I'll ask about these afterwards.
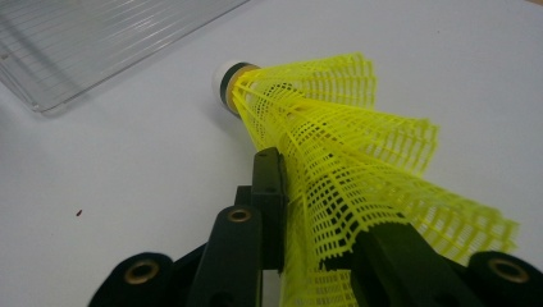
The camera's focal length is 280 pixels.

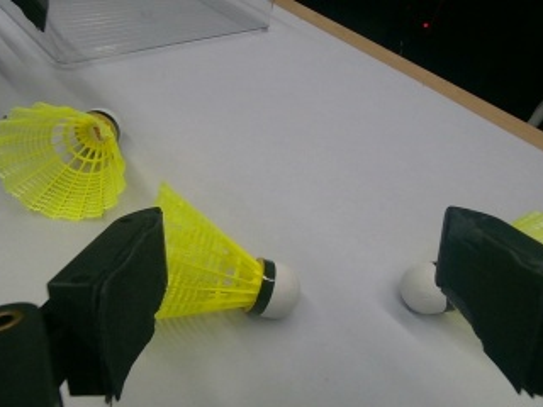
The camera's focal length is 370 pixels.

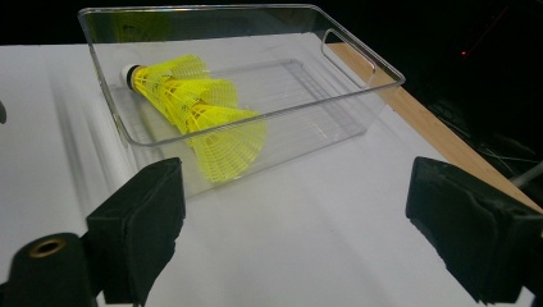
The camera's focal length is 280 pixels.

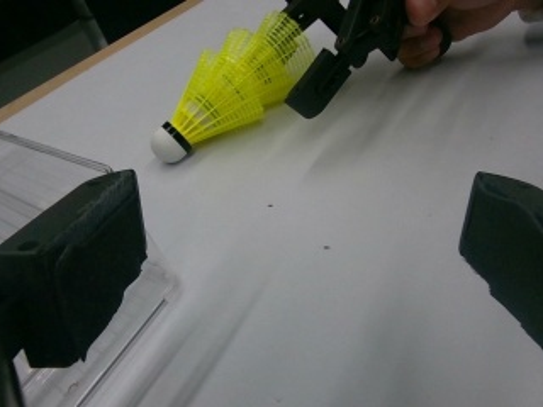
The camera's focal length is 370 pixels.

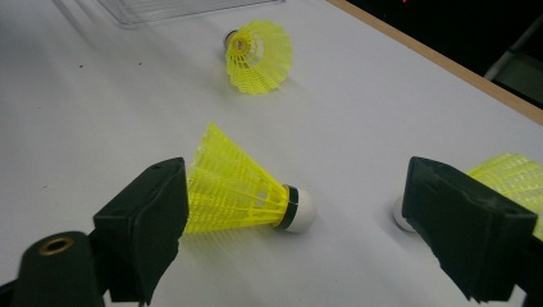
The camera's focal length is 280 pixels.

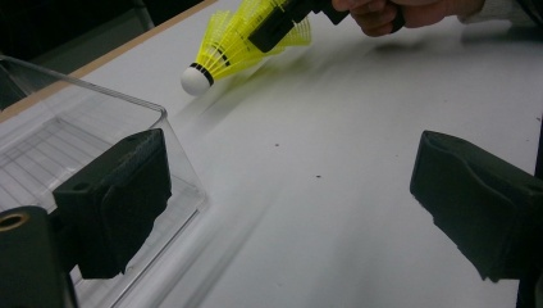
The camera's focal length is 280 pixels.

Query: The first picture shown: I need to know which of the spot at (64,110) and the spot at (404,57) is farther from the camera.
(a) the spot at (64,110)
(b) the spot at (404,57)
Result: b
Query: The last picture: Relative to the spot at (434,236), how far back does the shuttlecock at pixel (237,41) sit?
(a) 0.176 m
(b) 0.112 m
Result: b
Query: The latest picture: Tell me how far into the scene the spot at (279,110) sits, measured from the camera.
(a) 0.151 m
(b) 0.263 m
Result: b
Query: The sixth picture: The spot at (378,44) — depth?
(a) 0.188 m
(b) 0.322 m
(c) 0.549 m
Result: b
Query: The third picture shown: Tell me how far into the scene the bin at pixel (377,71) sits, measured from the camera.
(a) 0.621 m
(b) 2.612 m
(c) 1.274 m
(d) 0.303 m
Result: d
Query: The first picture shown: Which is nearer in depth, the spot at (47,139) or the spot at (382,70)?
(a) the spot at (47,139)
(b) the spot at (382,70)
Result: a
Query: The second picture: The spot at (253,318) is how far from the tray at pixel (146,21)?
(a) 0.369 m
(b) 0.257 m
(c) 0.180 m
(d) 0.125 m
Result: a
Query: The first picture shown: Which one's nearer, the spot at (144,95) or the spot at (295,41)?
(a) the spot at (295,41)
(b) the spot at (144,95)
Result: b
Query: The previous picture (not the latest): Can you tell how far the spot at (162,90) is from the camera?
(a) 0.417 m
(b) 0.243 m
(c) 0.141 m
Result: b
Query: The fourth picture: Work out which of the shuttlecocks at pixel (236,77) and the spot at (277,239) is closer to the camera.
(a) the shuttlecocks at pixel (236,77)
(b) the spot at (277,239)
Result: b
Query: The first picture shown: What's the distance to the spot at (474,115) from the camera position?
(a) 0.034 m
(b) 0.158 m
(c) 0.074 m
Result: b
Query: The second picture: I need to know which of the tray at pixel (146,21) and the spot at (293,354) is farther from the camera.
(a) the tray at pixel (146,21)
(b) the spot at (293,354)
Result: a
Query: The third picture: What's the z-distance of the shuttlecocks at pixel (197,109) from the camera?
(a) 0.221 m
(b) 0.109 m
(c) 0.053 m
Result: a
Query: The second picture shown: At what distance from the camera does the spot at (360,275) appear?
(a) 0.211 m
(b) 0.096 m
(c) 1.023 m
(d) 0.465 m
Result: a
